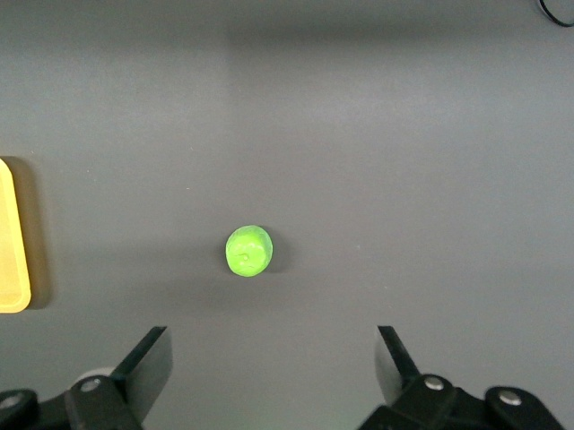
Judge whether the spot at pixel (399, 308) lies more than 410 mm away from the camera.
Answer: yes
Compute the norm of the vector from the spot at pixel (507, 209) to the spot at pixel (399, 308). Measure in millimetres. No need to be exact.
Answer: Looks like 237 mm.
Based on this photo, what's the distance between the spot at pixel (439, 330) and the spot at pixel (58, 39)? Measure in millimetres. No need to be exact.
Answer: It's about 770 mm.
